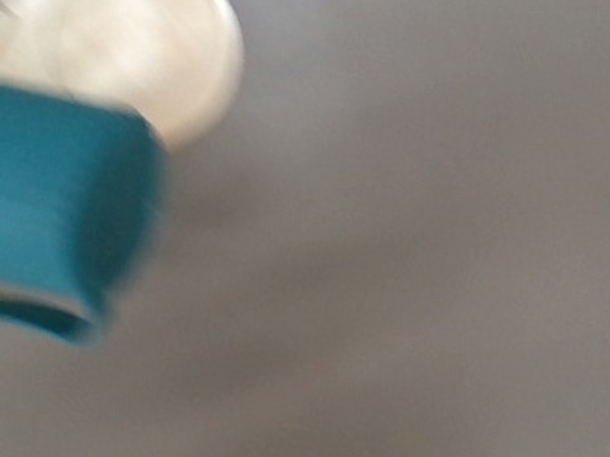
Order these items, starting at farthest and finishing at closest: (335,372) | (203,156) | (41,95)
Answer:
(335,372), (203,156), (41,95)

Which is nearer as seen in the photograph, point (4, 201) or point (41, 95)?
point (4, 201)

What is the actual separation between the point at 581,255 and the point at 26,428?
457 mm

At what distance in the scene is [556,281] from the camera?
1.908 ft

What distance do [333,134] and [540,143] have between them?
0.531ft

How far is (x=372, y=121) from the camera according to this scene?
21.08 inches

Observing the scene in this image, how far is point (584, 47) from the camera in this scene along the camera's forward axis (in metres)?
0.545

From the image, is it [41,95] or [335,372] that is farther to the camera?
[335,372]

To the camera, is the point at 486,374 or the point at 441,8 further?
the point at 486,374

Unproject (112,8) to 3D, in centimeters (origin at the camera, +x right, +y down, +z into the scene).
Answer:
(-12.9, -14.7, 48.6)

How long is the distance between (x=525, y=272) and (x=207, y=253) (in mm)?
253

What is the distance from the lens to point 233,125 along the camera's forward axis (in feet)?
1.715

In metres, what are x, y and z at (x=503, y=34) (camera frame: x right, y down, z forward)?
(0.147, -0.144, 0.536)

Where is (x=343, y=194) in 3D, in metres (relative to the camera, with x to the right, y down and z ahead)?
(0.029, -0.026, 0.544)

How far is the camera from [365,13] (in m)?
0.519

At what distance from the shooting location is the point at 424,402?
1.929ft

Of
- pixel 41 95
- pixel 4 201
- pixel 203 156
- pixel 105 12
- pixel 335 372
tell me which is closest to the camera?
pixel 4 201

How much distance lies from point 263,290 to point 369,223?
0.096m

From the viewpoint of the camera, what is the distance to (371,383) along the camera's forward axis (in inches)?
22.76

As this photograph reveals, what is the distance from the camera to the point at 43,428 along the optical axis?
1.806 ft

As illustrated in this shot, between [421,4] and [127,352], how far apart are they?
0.338m

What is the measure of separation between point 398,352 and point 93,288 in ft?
1.162

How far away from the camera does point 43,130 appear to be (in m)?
0.256
